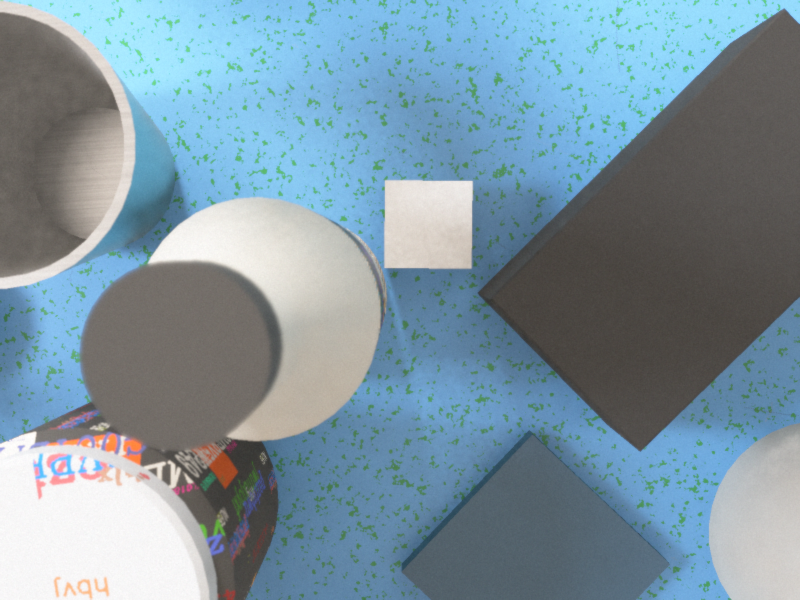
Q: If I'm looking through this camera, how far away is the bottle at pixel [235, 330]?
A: Approximately 6.5in
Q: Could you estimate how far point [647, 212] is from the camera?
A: Approximately 13.3in
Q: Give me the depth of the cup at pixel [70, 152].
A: Approximately 15.3in
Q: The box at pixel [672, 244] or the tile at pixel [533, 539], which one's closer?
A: The box
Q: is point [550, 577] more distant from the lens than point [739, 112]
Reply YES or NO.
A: YES
